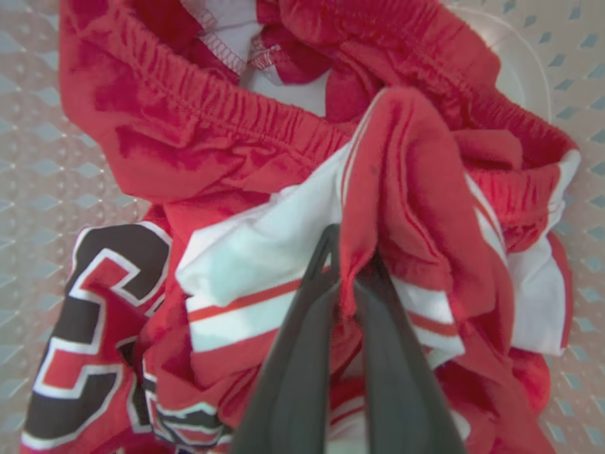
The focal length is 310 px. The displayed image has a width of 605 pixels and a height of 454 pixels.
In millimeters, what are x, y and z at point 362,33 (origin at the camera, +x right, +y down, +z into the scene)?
(24, -78, 120)

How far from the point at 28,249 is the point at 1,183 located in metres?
0.02

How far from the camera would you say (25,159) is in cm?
10.2

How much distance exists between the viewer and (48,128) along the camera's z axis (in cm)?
10.6

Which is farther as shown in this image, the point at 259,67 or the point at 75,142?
the point at 259,67

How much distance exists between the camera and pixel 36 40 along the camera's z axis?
9.6cm

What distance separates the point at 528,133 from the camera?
0.12 m

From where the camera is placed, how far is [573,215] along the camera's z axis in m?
0.13

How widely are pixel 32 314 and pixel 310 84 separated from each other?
0.15m

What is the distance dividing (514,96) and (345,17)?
0.317ft

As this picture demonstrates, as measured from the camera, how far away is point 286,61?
14.7 centimetres

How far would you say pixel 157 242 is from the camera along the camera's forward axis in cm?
13.2

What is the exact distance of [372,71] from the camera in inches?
5.08

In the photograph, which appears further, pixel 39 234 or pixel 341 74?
pixel 341 74

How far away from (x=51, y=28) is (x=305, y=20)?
87 millimetres

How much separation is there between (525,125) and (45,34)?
0.596 feet

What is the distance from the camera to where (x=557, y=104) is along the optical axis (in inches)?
5.19

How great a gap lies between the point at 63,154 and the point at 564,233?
212mm

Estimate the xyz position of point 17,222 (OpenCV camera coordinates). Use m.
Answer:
(-0.089, -0.001, 0.103)

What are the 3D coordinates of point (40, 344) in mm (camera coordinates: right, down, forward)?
(-92, 41, 116)
